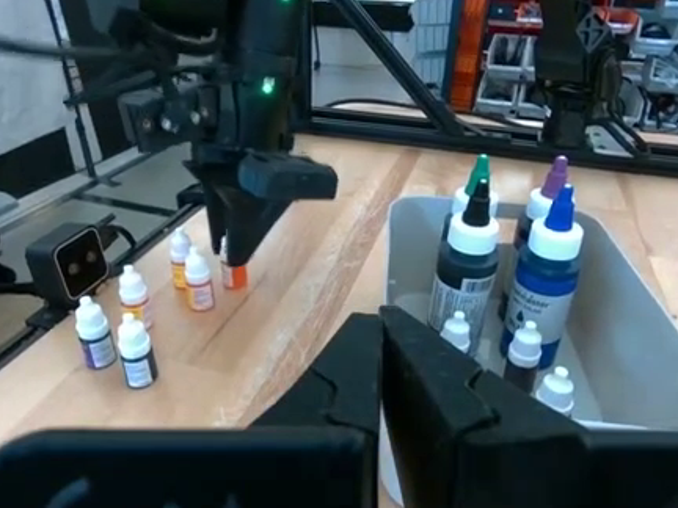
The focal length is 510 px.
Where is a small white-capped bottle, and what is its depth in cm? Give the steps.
Location: (91, 320)
Edge pixels: (84, 296), (103, 367)
Apparent span = √((103 - 84)² + (367 - 296)²) = 73 px
Real span ≈ 4.7 cm
Depth = focal length · real span / apparent span = 510 · 4.7 / 73 = 32.8 cm
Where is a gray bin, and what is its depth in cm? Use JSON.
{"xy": [645, 384], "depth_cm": 24.6}
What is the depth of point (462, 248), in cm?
28.6
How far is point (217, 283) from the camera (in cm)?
40.2
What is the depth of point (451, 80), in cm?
251.9
